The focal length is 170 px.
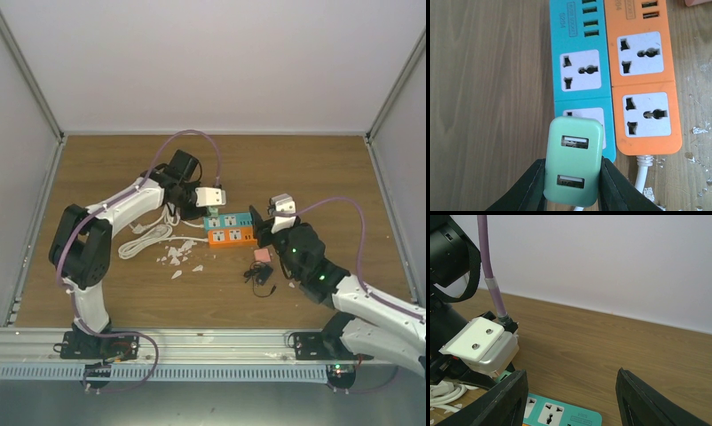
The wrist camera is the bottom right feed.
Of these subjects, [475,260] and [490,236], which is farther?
[490,236]

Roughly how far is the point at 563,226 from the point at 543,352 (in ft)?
1.22

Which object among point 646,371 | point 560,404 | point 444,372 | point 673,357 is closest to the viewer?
point 444,372

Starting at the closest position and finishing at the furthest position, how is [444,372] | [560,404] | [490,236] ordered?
[444,372]
[560,404]
[490,236]

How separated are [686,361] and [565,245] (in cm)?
46.1

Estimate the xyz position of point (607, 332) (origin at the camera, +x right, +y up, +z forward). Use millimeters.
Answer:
(102, -33, 494)

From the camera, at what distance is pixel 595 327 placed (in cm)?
51.5

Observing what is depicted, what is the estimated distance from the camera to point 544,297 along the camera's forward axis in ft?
2.22

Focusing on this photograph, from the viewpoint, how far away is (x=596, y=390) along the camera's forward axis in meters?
0.34

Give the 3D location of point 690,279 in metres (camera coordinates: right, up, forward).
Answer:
(0.321, 0.113, 0.459)

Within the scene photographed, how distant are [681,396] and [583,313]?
0.35 metres

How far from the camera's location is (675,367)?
389mm

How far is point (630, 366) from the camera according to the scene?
0.39m

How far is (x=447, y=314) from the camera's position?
197mm

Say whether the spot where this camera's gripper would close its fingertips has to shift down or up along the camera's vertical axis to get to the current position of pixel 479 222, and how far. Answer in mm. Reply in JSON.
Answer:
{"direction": "up", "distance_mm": 110}

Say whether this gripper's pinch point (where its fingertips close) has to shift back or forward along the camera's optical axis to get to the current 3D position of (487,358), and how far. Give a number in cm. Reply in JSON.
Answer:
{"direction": "forward", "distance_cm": 5.9}

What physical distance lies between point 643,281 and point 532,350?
372 mm

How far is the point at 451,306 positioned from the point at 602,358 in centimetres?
31.8

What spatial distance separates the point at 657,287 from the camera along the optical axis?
502 mm

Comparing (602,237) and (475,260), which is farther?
(602,237)

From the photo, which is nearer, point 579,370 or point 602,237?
point 579,370

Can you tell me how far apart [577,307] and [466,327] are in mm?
452

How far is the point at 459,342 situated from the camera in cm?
16.7

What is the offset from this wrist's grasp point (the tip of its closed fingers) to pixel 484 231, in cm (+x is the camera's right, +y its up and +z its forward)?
(-7.0, 10.5, 4.0)

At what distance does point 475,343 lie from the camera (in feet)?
0.53

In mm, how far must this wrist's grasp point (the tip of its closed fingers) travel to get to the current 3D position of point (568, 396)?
259

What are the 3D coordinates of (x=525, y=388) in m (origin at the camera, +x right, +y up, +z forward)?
(-0.025, -0.037, 0.092)
